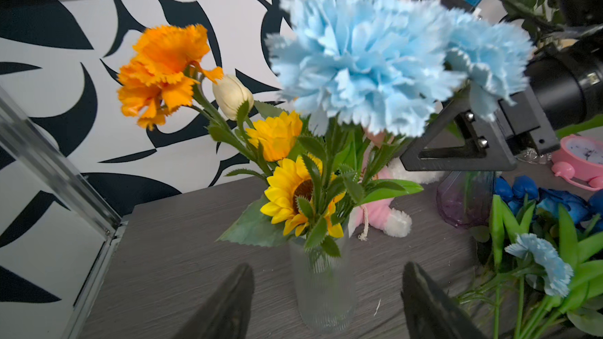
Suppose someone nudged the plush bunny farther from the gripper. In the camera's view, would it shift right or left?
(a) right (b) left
a
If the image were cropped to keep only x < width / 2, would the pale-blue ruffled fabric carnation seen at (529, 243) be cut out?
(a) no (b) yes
b
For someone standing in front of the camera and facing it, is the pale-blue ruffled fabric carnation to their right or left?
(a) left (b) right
a
